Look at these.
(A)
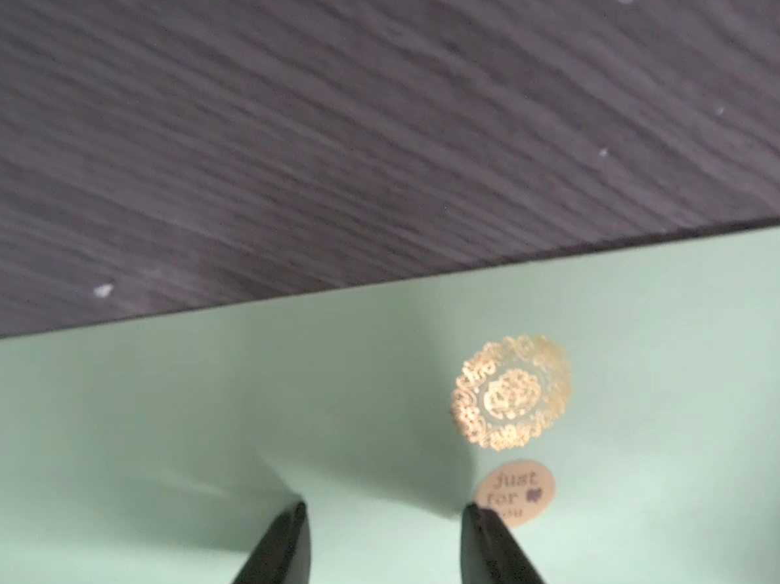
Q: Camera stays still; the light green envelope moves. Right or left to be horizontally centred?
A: right
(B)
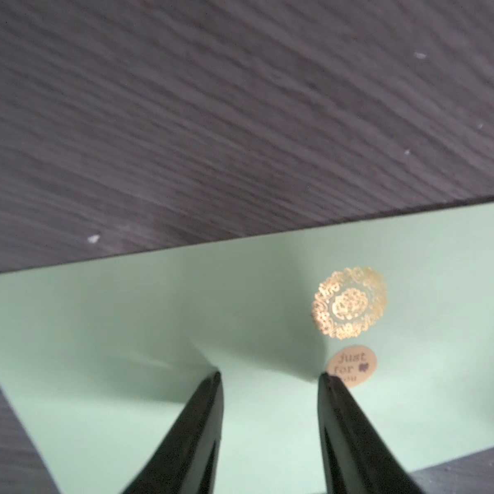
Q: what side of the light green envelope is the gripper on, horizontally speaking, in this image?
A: right
